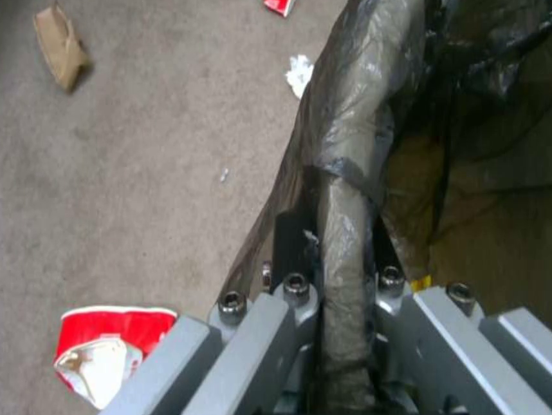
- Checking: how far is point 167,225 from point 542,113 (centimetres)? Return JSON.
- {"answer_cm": 52.6}
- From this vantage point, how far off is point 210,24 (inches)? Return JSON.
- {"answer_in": 31.4}
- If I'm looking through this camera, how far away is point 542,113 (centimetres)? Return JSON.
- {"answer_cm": 19.6}
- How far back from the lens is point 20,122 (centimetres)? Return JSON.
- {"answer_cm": 63.1}
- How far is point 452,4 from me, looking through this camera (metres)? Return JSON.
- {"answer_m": 0.153}
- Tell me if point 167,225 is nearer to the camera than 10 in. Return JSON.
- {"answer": false}
